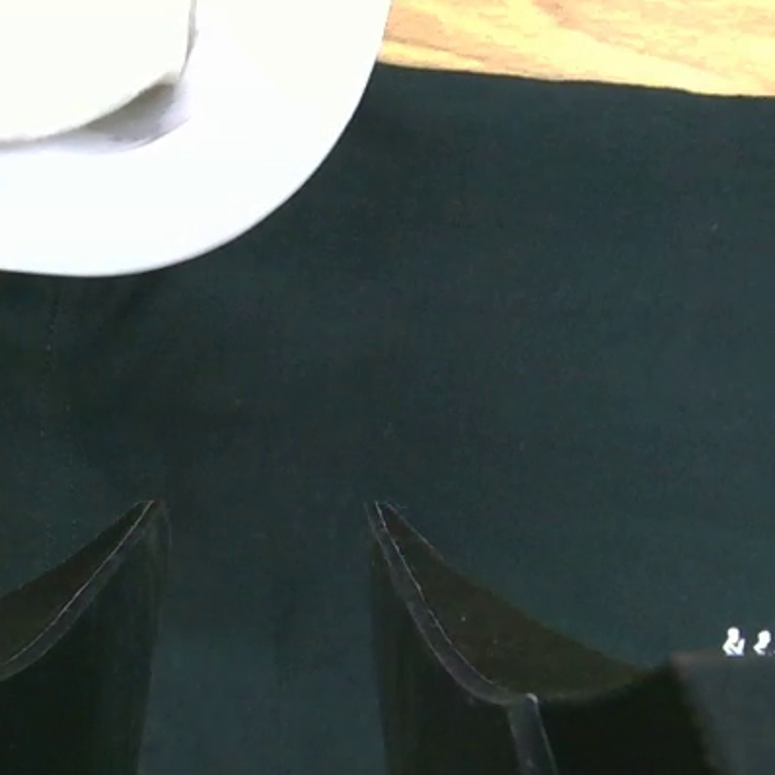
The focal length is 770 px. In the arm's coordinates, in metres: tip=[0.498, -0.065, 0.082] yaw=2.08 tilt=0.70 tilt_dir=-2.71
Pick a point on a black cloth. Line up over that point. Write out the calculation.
Black cloth: at (590, 326)
Where the gripper would land: (259, 451)
Gap right in the image: about 0.090 m
Gap up in the image: about 0.034 m
Image right, in the arm's axes = (cos(yaw), sin(yaw)) = (cos(2.08), sin(2.08)) = (-0.487, 0.873)
Image up, in the arm's axes = (-sin(yaw), cos(yaw)) = (-0.873, -0.487)
Move = gap right * image right + gap up * image up = 0.090 * (-0.487, 0.873) + 0.034 * (-0.873, -0.487) = (-0.074, 0.062) m
New position = tip + move = (0.498, -0.065) + (-0.074, 0.062) = (0.424, -0.003) m
Length of the move = sqrt((-0.074)^2 + 0.062^2) = 0.097 m
Lined up already (within 0.02 m)? 0.097 >= 0.02, so no
